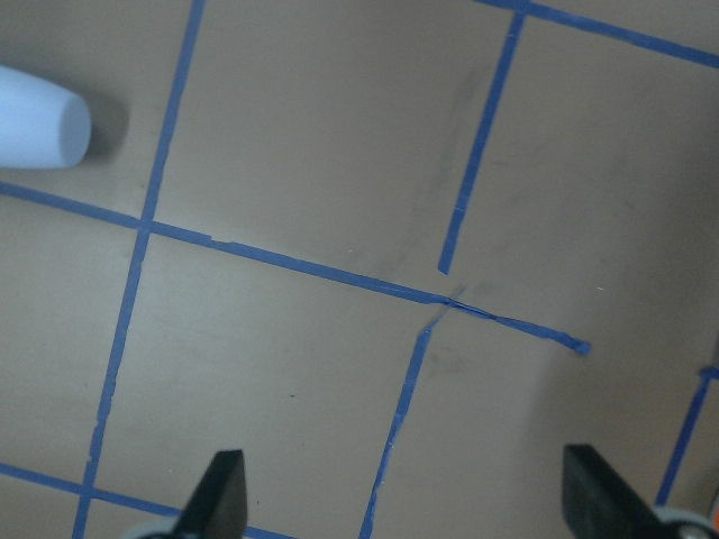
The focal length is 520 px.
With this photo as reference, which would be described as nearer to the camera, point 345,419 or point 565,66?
point 565,66

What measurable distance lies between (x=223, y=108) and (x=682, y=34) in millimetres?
362

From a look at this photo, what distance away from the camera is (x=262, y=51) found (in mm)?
408

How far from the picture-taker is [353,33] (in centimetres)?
40.5

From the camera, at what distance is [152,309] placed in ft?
1.433

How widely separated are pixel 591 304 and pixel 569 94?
0.169 metres

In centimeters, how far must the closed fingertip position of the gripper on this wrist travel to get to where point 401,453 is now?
30.5

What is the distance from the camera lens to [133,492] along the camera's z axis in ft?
1.502

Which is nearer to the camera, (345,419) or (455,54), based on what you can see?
(455,54)

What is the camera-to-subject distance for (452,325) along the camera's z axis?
43.3 cm

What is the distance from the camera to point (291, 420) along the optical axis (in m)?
0.446

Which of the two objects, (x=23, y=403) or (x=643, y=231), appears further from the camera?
(x=23, y=403)

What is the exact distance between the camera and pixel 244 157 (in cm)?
41.9

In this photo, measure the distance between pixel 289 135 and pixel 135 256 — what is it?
162mm

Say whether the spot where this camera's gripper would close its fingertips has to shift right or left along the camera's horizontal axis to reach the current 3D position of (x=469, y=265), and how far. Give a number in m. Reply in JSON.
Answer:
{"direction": "right", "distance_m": 0.076}

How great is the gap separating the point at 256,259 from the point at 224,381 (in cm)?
10.8

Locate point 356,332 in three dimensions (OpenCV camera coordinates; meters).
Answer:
(-0.004, 0.053, 0.435)

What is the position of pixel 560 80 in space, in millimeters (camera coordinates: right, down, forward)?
(154, -148, 407)

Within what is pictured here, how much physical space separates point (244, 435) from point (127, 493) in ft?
0.390

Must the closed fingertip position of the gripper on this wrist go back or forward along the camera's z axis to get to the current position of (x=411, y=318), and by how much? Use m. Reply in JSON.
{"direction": "forward", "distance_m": 0.273}

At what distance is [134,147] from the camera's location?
0.420 m

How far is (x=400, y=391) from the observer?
441 millimetres

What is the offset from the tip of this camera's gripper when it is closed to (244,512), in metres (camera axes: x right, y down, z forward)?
(-0.044, 0.010, -0.015)

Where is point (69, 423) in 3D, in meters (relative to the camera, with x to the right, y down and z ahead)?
(-0.254, 0.134, 0.451)

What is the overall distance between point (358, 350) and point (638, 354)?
0.232 m
